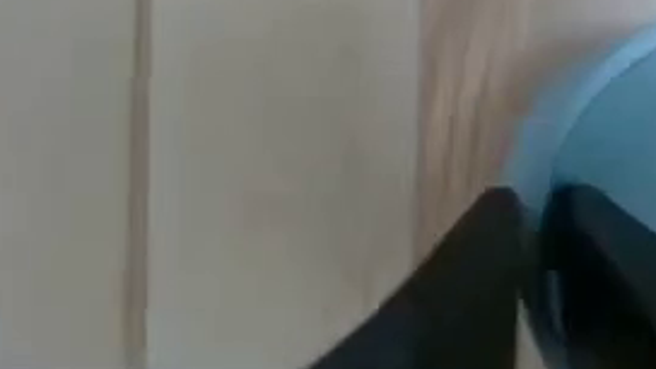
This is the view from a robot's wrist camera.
Input: Straight-line distance, the surface at (102,242) to the surface at (524,355)? Tell me briefly.
Output: Looks like 7.2 cm.
Input: Straight-line distance, the surface at (51,63) to the surface at (300,242)? Tell me briefly.
Output: Looks like 4.9 cm.
Input: Straight-line distance, the surface at (399,326) to the surface at (546,230)? Tell me briefly.
Output: Looks like 4.2 cm.
Input: Which object lies further away from the lens, the surface at (403,129) or the surface at (546,230)? Tell me briefly.
Output: The surface at (403,129) is farther.
